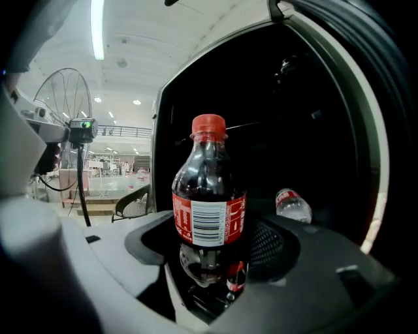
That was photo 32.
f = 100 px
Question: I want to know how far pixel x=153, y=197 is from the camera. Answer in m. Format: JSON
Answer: {"result_m": 0.22}

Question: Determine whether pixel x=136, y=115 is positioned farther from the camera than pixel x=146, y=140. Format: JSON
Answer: {"result": false}

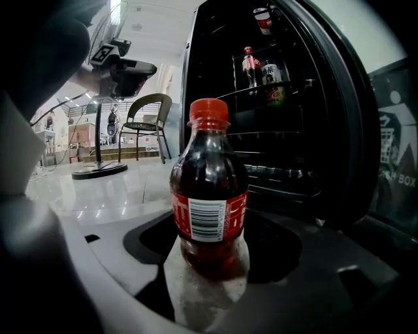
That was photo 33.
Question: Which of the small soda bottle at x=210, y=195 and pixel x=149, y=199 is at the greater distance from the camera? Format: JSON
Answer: {"result": "pixel x=149, y=199"}

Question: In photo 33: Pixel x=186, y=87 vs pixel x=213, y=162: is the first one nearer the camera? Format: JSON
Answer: {"result": false}

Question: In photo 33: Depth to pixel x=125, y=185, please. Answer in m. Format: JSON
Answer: {"result_m": 0.31}

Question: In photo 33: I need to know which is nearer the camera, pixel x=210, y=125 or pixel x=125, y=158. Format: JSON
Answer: {"result": "pixel x=210, y=125"}

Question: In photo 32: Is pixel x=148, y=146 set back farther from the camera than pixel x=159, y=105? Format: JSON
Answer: {"result": true}

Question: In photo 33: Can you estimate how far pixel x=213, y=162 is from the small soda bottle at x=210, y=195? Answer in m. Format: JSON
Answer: {"result_m": 0.02}

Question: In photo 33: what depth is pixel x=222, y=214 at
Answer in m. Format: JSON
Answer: {"result_m": 0.06}

